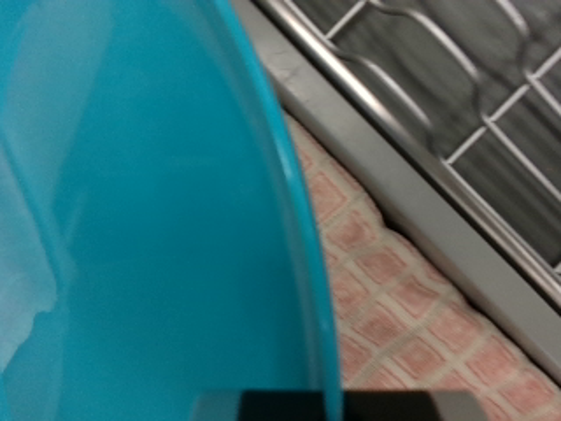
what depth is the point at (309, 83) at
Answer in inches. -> 8.2 inches
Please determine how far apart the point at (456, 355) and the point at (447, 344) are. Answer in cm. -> 0.6 centimeters
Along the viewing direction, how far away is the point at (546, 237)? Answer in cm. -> 29.9 centimeters
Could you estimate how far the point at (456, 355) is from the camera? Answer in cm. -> 23.4 centimeters
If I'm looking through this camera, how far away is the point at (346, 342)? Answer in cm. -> 24.1 centimeters
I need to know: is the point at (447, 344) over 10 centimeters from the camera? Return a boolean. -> true
